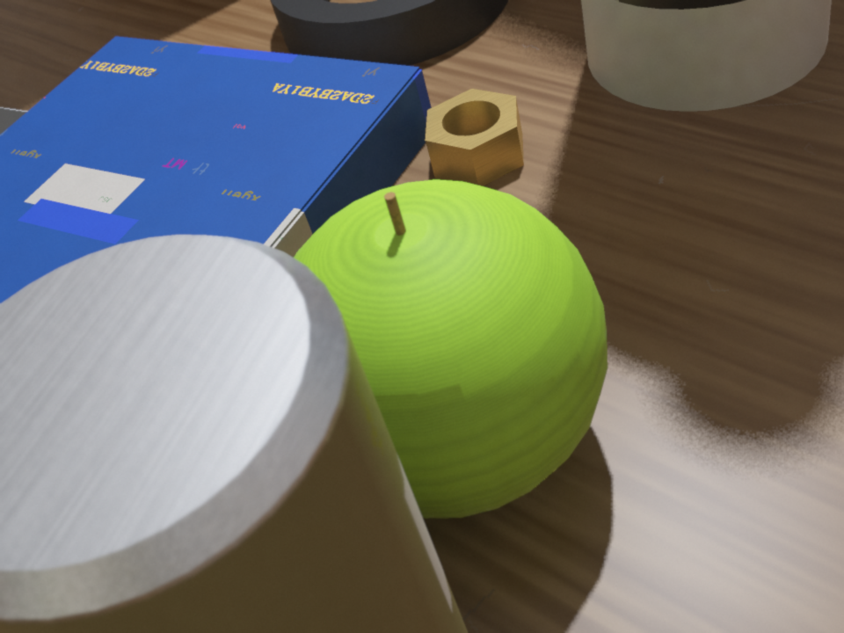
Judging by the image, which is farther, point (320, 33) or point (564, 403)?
point (320, 33)

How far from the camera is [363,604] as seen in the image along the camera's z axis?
0.14 meters

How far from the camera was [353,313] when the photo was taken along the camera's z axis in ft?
0.67

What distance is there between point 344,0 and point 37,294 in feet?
1.14

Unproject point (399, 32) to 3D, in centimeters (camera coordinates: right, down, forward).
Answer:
(-0.9, -11.6, 39.6)

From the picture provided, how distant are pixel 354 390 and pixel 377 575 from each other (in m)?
0.03

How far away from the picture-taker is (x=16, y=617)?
0.370 ft

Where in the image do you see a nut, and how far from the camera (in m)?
(479, 149), 0.330 m

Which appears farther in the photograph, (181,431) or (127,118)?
(127,118)

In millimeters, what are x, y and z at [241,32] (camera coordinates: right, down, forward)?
(-86, -134, 461)

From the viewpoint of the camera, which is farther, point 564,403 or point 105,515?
point 564,403

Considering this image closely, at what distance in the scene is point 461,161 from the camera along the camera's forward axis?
0.34m

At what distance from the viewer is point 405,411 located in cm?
20.0

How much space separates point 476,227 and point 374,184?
13.6 cm

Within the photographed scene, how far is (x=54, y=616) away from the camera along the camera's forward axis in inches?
4.40

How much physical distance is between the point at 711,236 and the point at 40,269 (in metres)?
0.21

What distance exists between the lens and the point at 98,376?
0.435 ft

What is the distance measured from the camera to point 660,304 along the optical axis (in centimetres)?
28.4
